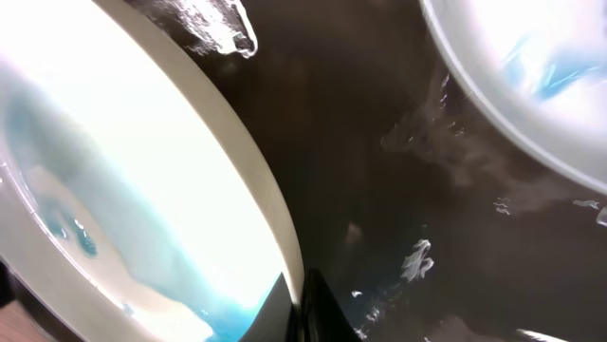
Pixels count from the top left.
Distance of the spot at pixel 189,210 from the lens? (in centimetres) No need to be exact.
Approximately 11 centimetres.

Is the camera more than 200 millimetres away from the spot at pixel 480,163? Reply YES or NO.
NO.

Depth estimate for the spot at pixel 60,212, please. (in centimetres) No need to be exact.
15 centimetres from the camera.

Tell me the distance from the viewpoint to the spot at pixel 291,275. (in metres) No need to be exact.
Depth: 0.08 metres.

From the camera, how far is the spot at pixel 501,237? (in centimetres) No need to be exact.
12 centimetres or so.

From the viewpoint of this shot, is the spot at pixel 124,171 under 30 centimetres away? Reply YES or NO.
YES.

